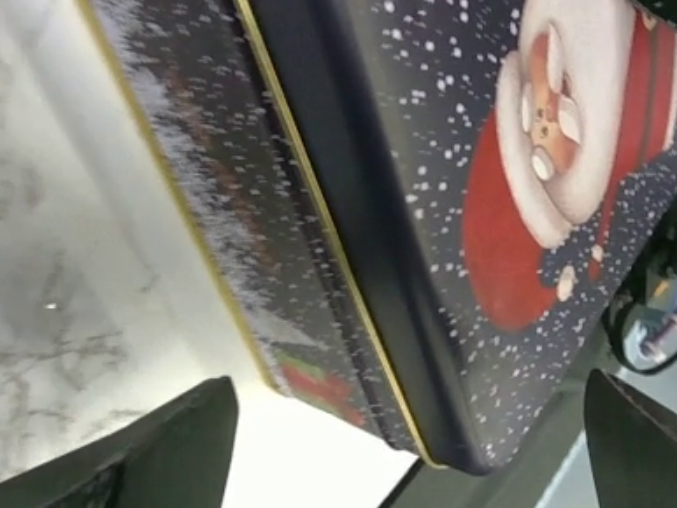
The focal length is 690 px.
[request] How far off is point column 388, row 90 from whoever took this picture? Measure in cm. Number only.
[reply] 10.9
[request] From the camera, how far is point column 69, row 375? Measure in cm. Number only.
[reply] 15.2
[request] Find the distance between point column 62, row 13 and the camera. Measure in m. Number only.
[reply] 0.137
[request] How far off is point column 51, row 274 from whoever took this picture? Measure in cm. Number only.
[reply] 14.5
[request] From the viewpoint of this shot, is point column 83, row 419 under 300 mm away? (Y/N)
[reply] Y
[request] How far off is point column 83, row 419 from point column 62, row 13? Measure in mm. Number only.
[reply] 84
